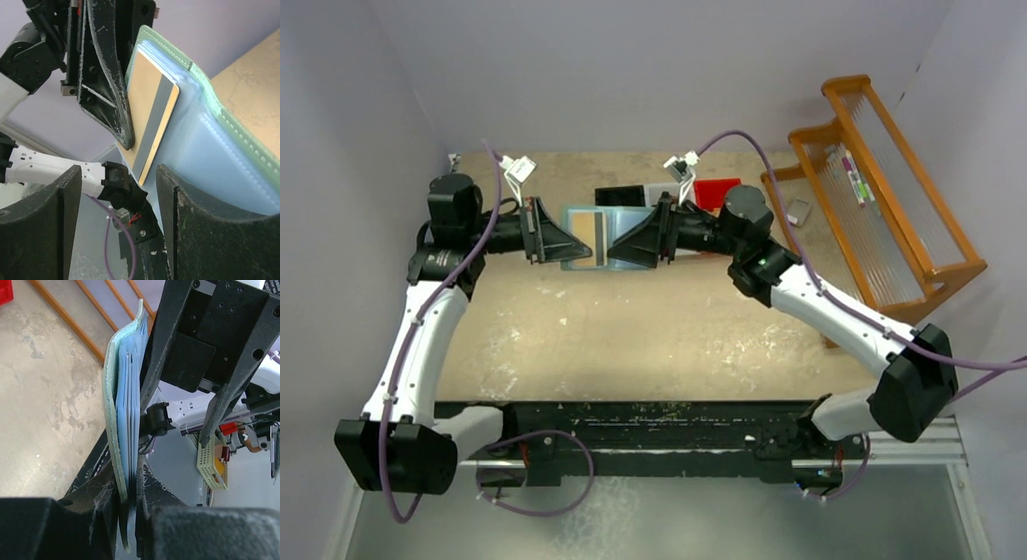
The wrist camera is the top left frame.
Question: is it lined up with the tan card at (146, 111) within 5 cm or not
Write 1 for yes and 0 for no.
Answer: 1

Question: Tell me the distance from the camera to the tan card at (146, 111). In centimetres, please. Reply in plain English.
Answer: Close to 15.9 cm.

